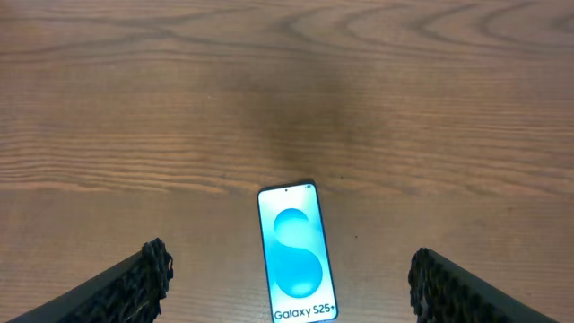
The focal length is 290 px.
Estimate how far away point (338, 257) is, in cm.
34.7
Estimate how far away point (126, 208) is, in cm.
37.6
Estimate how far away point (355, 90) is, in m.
0.402
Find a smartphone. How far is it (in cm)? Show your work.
Location: (298, 266)
Endpoints: (265, 257), (327, 249)
Apparent size = √((327 − 265)² + (257 − 249)²) = 63 px
Physical size ≈ 7.4 cm
Depth = focal length × physical size / apparent size = 290 × 7.4 / 63 = 34.1 cm
